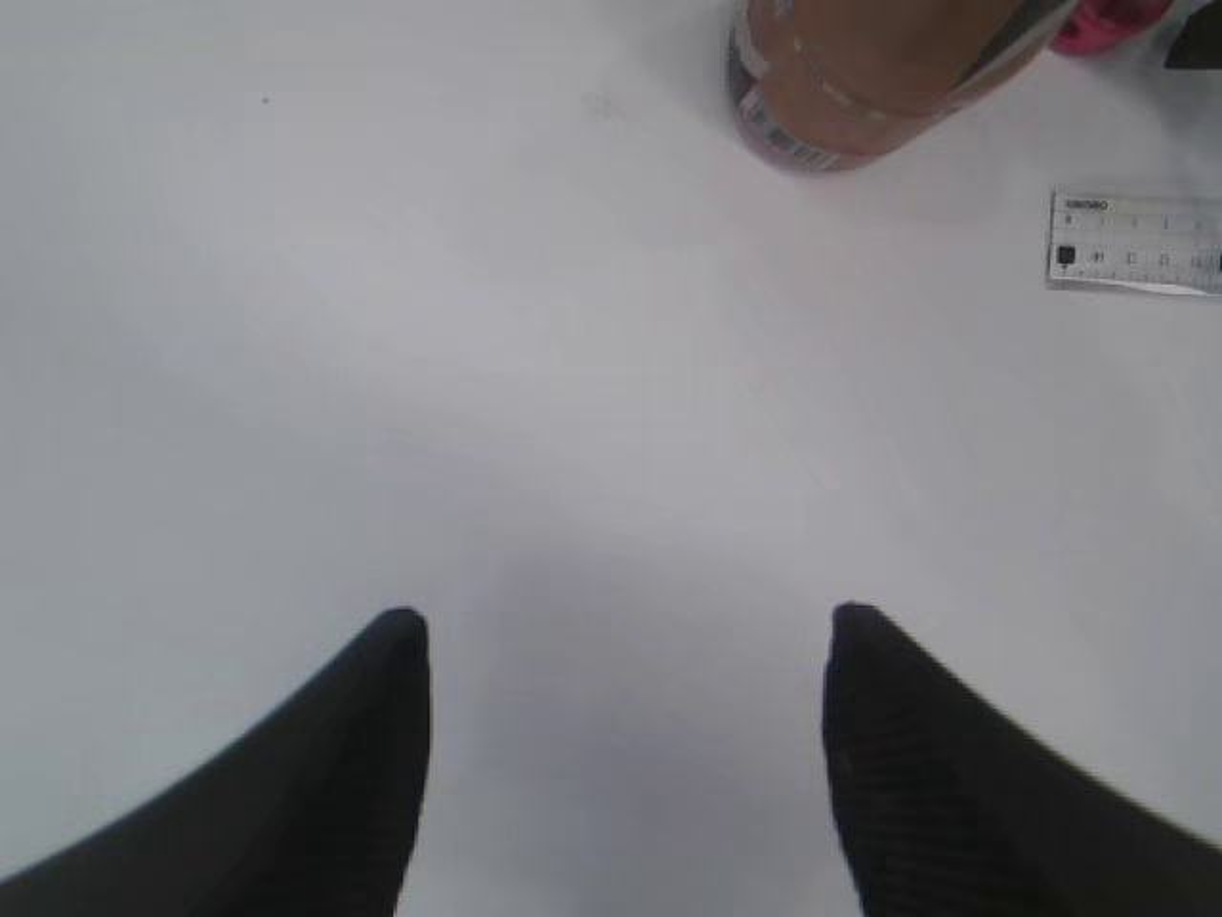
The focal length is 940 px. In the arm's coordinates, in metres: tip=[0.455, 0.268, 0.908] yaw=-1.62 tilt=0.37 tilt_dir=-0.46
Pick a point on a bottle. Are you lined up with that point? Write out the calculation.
Bottle: pixel (837, 81)
Spot straight below the gripper: (542, 525)
Error right in the image ≈ 0.060 m
Error up in the image ≈ 0.105 m
Image right, in the arm's axes = (cos(yaw), sin(yaw)) = (cos(-1.62), sin(-1.62)) = (-0.049, -0.999)
Image up, in the arm's axes = (-sin(yaw), cos(yaw)) = (0.999, -0.049)
Move = error right * image right + error up * image up = 0.060 * (-0.049, -0.999) + 0.105 * (0.999, -0.049) = (0.102, -0.065) m
New position = tip + move = (0.455, 0.268) + (0.102, -0.065) = (0.557, 0.203) m
Length of the move = sqrt(0.102^2 + (-0.065)^2) = 0.121 m
Lined up (within 0.02 m)? 0.121 >= 0.02, so no
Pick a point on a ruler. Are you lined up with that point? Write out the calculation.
Ruler: pixel (1110, 239)
Spot straight below the gripper: (542, 525)
Error right in the image ≈ 0.171 m
Error up in the image ≈ 0.085 m
Image right, in the arm's axes = (cos(yaw), sin(yaw)) = (cos(-1.62), sin(-1.62)) = (-0.049, -0.999)
Image up, in the arm's axes = (-sin(yaw), cos(yaw)) = (0.999, -0.049)
Move = error right * image right + error up * image up = 0.171 * (-0.049, -0.999) + 0.085 * (0.999, -0.049) = (0.077, -0.175) m
New position = tip + move = (0.455, 0.268) + (0.077, -0.175) = (0.532, 0.093) m
Length of the move = sqrt(0.077^2 + (-0.175)^2) = 0.191 m
Lined up (within 0.02 m)? 0.191 >= 0.02, so no
